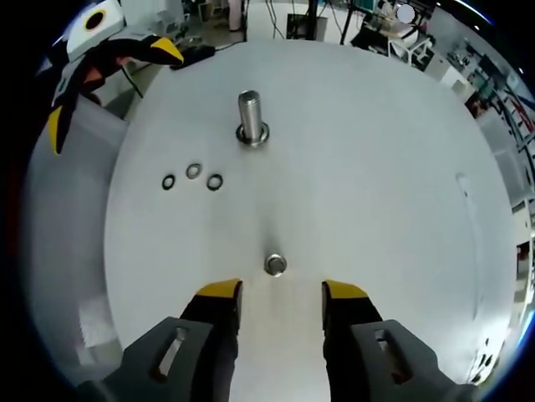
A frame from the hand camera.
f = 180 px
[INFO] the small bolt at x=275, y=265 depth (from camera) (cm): 15.1
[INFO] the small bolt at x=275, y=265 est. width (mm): 20
